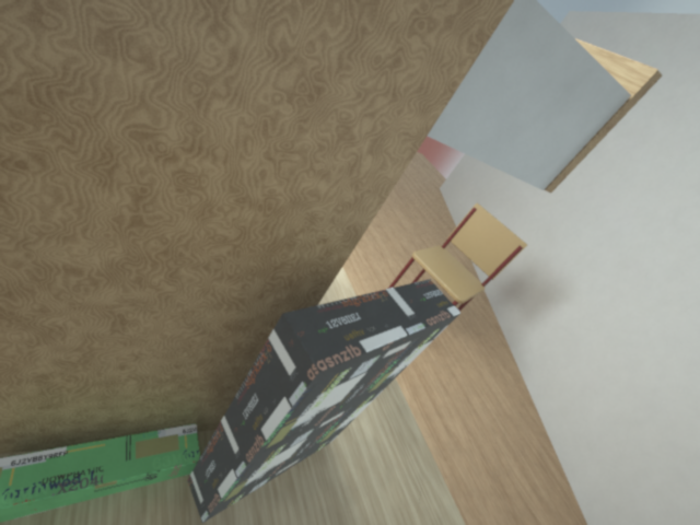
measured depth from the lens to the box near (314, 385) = 0.24 m.
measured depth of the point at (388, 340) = 0.28 m.
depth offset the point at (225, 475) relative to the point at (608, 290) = -1.95 m.
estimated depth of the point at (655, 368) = 1.88 m.
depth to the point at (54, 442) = 0.38 m.
